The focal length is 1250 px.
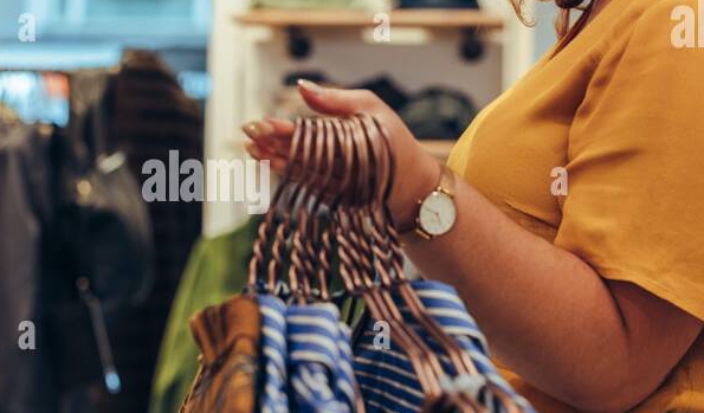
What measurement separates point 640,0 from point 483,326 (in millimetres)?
257

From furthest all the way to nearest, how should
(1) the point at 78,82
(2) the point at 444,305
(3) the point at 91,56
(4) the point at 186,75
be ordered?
(3) the point at 91,56 > (4) the point at 186,75 > (1) the point at 78,82 > (2) the point at 444,305

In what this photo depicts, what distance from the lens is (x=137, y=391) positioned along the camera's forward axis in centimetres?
298

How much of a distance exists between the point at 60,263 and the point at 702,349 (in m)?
2.04

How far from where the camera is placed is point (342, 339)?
78cm

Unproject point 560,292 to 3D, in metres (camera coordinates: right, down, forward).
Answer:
(0.14, 0.06, 0.84)

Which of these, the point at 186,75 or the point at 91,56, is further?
the point at 91,56

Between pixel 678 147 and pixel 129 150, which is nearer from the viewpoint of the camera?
pixel 678 147

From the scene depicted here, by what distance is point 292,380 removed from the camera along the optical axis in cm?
75

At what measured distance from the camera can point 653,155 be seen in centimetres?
86

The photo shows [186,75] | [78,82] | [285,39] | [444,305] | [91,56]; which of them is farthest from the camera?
[91,56]

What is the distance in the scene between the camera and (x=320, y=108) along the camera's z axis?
31.0 inches

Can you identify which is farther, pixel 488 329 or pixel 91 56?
pixel 91 56

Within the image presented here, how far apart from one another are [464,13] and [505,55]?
0.33 m

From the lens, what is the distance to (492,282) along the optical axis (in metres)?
0.82

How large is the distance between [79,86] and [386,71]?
37.9 inches

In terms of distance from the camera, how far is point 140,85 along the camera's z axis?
2939mm

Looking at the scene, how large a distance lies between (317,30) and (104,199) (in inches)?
35.9

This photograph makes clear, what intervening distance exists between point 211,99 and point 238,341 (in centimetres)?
267

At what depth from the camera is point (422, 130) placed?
315 cm

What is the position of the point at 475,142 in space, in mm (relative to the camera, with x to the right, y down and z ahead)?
(101, -53, 1058)

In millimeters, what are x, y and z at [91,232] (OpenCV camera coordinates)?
(-573, 57, 2715)

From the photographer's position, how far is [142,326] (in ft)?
9.82
